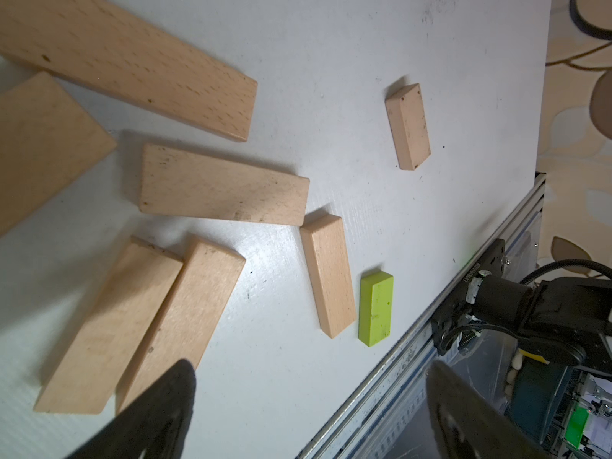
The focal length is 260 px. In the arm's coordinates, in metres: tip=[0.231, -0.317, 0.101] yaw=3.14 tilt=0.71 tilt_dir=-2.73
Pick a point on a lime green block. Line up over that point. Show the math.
Lime green block: pixel (376, 307)
Going straight down, the gripper lands at: (229, 293)
Error right in the image ≈ 0.124 m
Error up in the image ≈ -0.043 m
Image right, in the arm's axes = (cos(yaw), sin(yaw)) = (cos(3.14), sin(3.14)) = (-1.000, 0.002)
Image up, in the arm's axes = (-sin(yaw), cos(yaw)) = (-0.002, -1.000)
Move = error right * image right + error up * image up = 0.124 * (-1.000, 0.002) + (-0.043) * (-0.002, -1.000) = (-0.124, 0.043) m
New position = tip + move = (0.231, -0.317) + (-0.124, 0.043) = (0.107, -0.274) m
Distance to move = sqrt((-0.124)^2 + 0.043^2) = 0.131 m
Lined up to begin with (within 0.02 m)? 0.131 >= 0.02, so no
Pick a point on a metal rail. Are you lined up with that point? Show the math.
Metal rail: pixel (417, 348)
Going straight down, the gripper lands at: (229, 293)
Error right in the image ≈ 0.226 m
Error up in the image ≈ -0.133 m
Image right, in the arm's axes = (cos(yaw), sin(yaw)) = (cos(3.14), sin(3.14)) = (-1.000, 0.002)
Image up, in the arm's axes = (-sin(yaw), cos(yaw)) = (-0.002, -1.000)
Move = error right * image right + error up * image up = 0.226 * (-1.000, 0.002) + (-0.133) * (-0.002, -1.000) = (-0.226, 0.133) m
New position = tip + move = (0.231, -0.317) + (-0.226, 0.133) = (0.005, -0.184) m
Distance to move = sqrt((-0.226)^2 + 0.133^2) = 0.262 m
Lined up (within 0.02 m)? 0.262 >= 0.02, so no
